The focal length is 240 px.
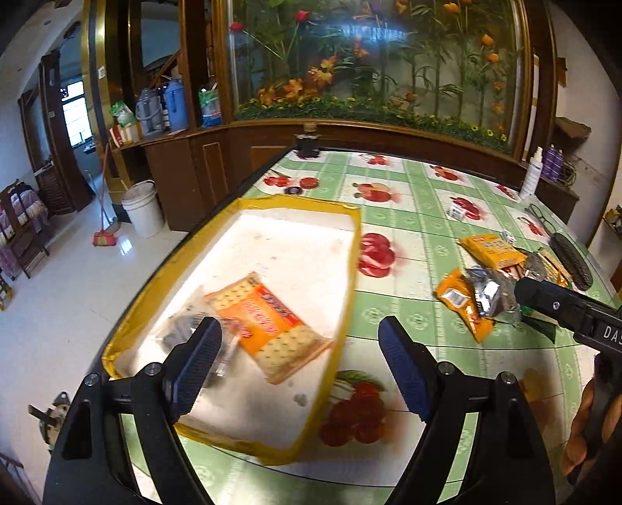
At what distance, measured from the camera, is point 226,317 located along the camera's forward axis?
205 millimetres

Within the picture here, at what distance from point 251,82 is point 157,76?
898 millimetres

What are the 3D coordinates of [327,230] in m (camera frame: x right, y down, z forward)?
(0.039, -0.035, 0.333)

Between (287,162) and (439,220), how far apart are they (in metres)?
0.38

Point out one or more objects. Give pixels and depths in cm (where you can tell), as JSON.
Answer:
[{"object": "yellow-rimmed white tray", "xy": [352, 248]}, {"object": "black oblong brush", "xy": [572, 260]}, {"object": "orange cracker pack", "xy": [268, 322], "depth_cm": 20.2}, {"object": "small dark jar", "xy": [306, 145], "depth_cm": 57.7}]

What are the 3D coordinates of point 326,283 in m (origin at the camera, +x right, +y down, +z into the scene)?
(0.030, 0.031, 0.262)

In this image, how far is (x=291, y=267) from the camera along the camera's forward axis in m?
0.28

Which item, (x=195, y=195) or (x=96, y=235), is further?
(x=96, y=235)

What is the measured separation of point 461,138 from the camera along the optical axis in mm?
1008

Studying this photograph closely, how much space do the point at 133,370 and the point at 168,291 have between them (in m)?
0.10

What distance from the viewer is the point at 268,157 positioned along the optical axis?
52.39 inches

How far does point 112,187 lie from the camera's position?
5.374ft

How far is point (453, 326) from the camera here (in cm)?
20.9

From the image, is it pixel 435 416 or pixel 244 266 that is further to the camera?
pixel 244 266

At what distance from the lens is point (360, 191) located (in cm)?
43.6

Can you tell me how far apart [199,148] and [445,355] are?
148.6 centimetres

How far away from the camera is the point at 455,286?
0.23 m

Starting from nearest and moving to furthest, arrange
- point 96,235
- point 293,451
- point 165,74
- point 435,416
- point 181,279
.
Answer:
point 435,416 → point 293,451 → point 181,279 → point 165,74 → point 96,235
